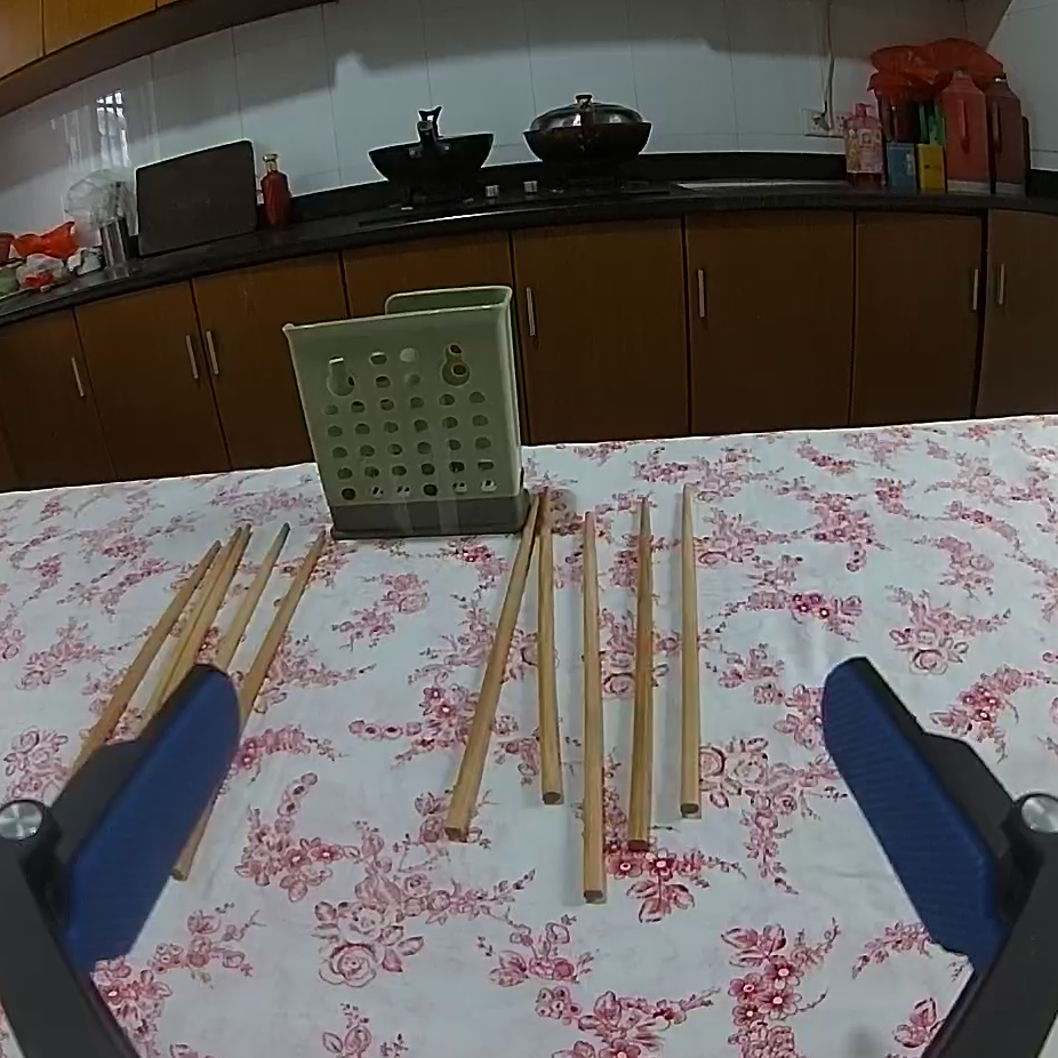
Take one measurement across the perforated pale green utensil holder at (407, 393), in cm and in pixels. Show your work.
Real span ≈ 13.0 cm
Edges: (306, 425), (517, 407)
Span in pixels = √((517 - 306)² + (425 - 407)²) = 212 px
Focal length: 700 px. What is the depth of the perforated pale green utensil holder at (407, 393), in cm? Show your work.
Distance from the camera = focal length × real span / span in pixels = 700 × 13.0 / 212 = 42.9 cm
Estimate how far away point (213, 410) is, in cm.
159.2
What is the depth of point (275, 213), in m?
1.864
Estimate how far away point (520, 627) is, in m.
0.347
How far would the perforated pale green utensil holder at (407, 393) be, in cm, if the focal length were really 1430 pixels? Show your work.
Distance from the camera = focal length × real span / span in pixels = 1430 × 13.0 / 212 = 87.7 cm
